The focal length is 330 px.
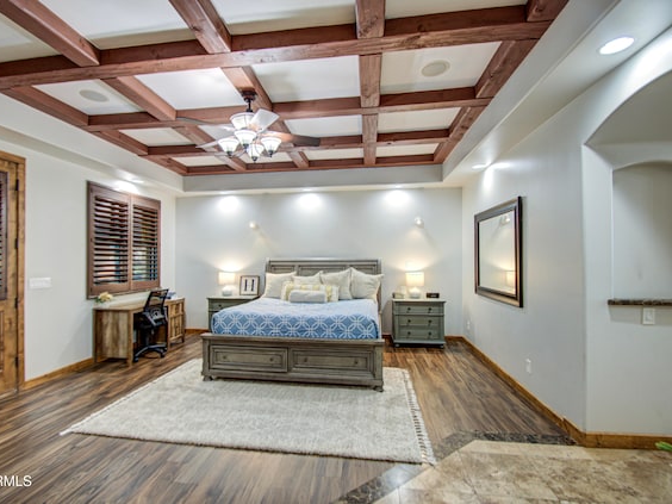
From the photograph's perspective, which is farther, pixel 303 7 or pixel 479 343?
pixel 479 343

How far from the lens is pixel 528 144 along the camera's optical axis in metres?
3.36

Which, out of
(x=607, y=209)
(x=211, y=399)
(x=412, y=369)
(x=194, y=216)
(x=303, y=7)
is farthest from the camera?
(x=194, y=216)

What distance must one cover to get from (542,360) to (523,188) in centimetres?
170

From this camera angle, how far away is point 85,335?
431 centimetres

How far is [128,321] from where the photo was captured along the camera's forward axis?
435cm

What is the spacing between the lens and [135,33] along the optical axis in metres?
2.34

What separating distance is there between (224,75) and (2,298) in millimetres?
3232

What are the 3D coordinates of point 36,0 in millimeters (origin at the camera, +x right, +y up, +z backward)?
(-1850, 1551, -2014)

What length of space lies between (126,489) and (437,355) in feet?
12.8

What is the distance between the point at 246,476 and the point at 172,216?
517 cm

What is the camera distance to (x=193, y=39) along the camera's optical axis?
240cm

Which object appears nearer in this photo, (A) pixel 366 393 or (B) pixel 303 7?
(B) pixel 303 7

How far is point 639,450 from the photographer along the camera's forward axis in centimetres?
247

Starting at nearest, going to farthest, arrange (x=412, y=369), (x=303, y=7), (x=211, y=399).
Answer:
(x=303, y=7)
(x=211, y=399)
(x=412, y=369)

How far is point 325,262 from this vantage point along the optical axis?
577 centimetres

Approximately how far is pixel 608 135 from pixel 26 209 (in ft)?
18.2

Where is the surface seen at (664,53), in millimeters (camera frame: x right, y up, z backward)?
(1874, 1137, -1947)

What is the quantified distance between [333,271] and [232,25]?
4.00 m

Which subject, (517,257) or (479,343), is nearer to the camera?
(517,257)

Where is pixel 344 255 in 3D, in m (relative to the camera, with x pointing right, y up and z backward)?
(0.15, -0.06, -5.85)

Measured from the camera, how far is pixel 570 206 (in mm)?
2719

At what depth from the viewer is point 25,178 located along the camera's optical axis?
3.61 meters
